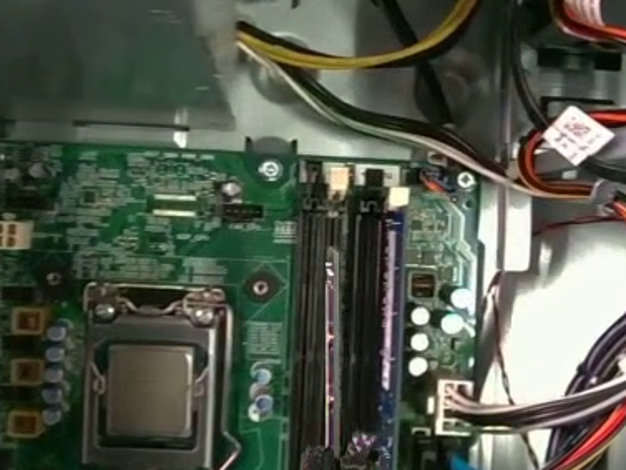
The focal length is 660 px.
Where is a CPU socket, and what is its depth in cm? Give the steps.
Position in the image: (156, 341)
Edges: (85, 382), (228, 384)
Size in pixels = sqrt((228 - 85)^2 + (384 - 382)^2) = 143 px
Physical size: about 5.0 cm
Distance = focal length * physical size / size in pixels = 660 * 5.0 / 143 = 23.1 cm
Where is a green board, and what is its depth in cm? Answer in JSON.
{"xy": [130, 216], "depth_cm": 24.0}
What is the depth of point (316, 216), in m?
0.238
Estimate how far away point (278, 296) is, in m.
0.243
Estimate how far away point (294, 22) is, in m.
0.255
